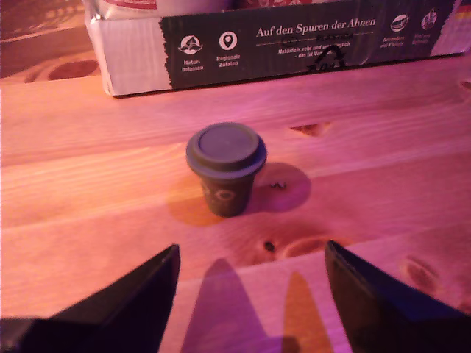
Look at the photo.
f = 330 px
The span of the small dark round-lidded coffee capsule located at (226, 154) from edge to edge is 3cm.
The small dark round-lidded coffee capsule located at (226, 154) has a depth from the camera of 14cm.
